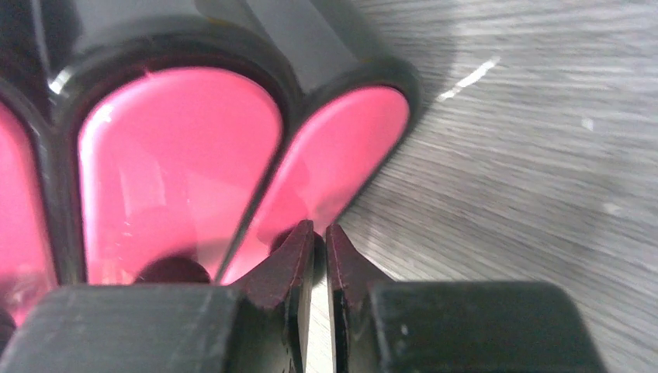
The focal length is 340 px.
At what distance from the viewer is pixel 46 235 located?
0.276 feet

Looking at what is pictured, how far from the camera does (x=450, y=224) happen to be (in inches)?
5.34

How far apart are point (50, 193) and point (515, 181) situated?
0.436 feet

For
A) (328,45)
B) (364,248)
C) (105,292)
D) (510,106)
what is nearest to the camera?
(105,292)

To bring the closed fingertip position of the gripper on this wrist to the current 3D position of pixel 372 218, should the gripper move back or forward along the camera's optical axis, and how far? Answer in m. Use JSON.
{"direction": "forward", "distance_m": 0.020}

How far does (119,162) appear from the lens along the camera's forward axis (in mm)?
74

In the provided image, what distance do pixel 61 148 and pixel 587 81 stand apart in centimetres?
13.4

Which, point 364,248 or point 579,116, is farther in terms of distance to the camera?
point 364,248

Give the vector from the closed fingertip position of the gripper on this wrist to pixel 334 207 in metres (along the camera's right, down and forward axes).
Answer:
(0.007, -0.011, 0.003)

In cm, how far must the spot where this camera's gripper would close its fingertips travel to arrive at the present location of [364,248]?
3.8

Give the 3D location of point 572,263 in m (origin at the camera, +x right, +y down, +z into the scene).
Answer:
(0.077, 0.023, 0.104)

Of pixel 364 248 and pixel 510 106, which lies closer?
pixel 510 106

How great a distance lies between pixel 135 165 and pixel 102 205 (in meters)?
0.015

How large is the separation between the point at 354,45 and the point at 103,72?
0.061m

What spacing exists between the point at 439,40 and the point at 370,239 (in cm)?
9.6

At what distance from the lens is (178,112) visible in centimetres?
7.1

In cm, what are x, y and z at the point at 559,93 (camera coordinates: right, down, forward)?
(7.2, -3.0, 10.2)

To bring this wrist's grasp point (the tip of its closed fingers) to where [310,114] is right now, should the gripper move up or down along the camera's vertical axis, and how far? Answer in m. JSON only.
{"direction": "up", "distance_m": 0.039}

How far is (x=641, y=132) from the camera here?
0.291 ft

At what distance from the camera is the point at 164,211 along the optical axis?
0.095 m

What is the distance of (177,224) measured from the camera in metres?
0.103

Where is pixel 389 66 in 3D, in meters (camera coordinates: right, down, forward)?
(0.019, -0.036, 0.098)

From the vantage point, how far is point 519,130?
4.40 inches

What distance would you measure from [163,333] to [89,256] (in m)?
0.082

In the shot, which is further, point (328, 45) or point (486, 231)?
point (486, 231)

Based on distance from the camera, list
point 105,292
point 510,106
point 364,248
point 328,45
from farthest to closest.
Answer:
point 364,248
point 510,106
point 328,45
point 105,292

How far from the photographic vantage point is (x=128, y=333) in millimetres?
31
